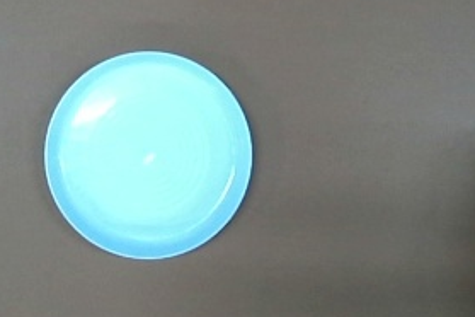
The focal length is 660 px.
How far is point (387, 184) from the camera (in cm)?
61.1
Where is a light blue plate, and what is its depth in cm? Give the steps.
Pixel: (148, 150)
Edges: (148, 51), (148, 258)
Size in pixels = 258 - 51 = 207 px
Actual size: about 18.6 cm
Depth = focal length * actual size / size in pixels = 660 * 18.6 / 207 = 59.3 cm
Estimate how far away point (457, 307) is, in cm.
60.9
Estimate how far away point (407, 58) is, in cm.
61.4
